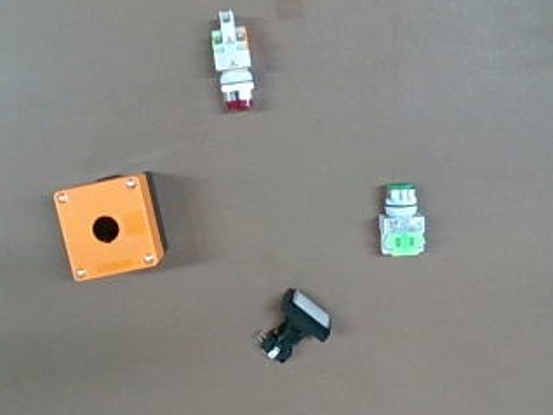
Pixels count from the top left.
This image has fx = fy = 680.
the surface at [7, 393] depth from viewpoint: 0.64 meters
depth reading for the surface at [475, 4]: 0.60 meters
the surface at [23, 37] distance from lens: 0.60 meters
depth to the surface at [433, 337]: 0.64 meters
